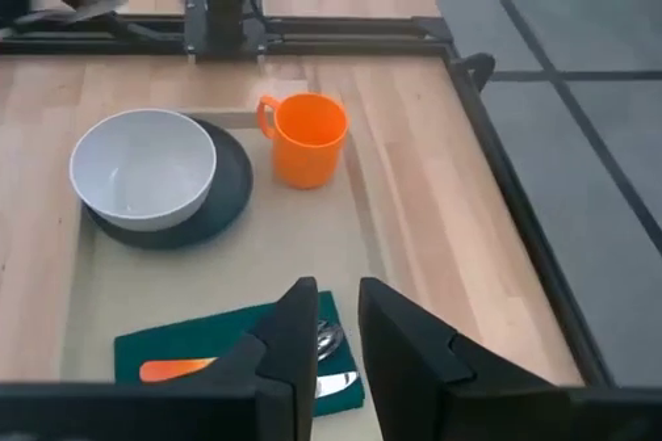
Euclidean distance, fingertips → the dark teal plate at (226, 197)? (in m) Answer in JSON.
=> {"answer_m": 0.412}
